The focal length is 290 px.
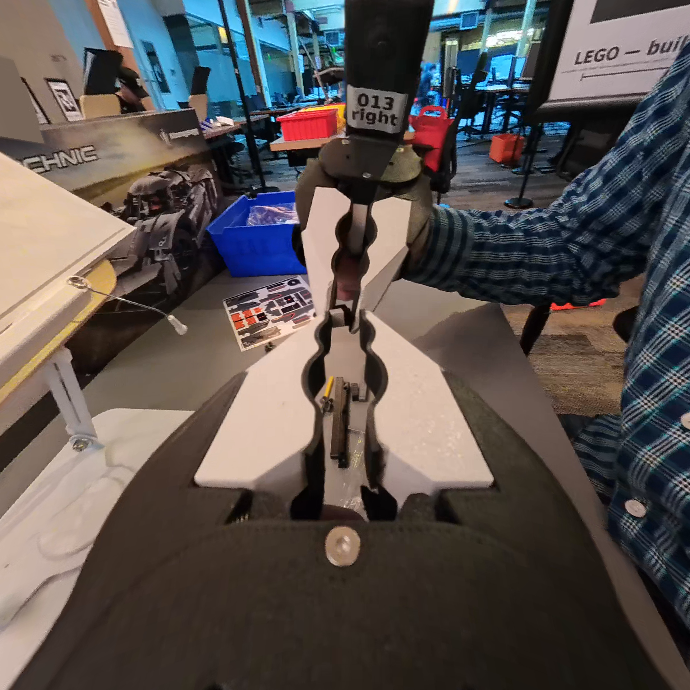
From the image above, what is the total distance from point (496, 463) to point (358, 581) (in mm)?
40

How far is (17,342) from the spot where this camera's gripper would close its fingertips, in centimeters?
19.0

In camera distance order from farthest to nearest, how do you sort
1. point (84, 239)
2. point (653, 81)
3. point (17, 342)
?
point (653, 81)
point (84, 239)
point (17, 342)

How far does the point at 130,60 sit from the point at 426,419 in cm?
500.1

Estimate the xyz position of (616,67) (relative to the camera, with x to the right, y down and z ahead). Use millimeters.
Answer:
(331, -339, 353)

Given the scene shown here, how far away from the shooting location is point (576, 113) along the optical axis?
397mm

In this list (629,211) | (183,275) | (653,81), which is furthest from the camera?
(183,275)

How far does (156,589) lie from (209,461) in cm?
2.5

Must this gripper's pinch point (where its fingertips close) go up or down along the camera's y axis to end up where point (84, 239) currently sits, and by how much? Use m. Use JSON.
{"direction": "up", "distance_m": 0.077}

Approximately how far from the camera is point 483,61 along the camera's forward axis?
3383mm

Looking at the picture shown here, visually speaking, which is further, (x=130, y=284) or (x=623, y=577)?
(x=130, y=284)

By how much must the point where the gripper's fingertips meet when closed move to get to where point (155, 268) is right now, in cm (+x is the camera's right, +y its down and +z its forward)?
(-30.5, -10.7, 31.4)

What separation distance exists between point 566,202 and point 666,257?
169mm

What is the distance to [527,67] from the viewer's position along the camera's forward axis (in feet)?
10.427

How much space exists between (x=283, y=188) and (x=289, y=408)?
4.043m

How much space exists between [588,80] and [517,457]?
1.804ft

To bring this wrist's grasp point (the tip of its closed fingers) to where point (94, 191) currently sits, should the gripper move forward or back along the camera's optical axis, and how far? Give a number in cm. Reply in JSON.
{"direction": "forward", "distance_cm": 21.9}

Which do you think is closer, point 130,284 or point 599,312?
point 130,284

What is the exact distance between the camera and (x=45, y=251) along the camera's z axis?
223mm

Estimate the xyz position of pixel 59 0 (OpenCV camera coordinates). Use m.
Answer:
(-3.828, -4.618, 3.881)

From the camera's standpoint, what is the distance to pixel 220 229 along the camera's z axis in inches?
21.90

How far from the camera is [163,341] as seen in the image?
0.448 m

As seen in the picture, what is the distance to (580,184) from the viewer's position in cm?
33.0

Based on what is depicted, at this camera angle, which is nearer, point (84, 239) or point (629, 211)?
point (84, 239)

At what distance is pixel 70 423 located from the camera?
0.282m

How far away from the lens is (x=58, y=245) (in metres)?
0.235

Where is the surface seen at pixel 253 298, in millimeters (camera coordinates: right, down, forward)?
(-164, -83, 518)
